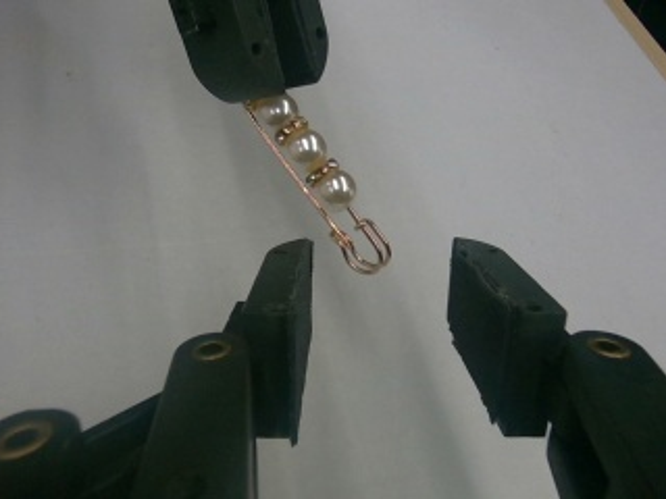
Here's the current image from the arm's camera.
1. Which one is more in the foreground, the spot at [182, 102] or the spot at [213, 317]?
spot at [213, 317]
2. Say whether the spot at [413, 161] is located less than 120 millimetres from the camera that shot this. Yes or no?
no
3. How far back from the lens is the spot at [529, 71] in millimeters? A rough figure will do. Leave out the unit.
327
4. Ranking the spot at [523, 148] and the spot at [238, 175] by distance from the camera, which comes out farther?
spot at [523, 148]
